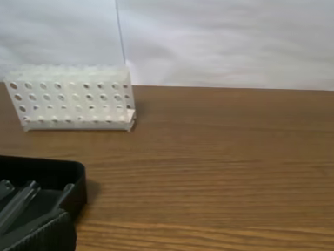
Q: From the wrist camera view, how far is the black tray at <13, 163> from the fingertips?
A: 338 mm
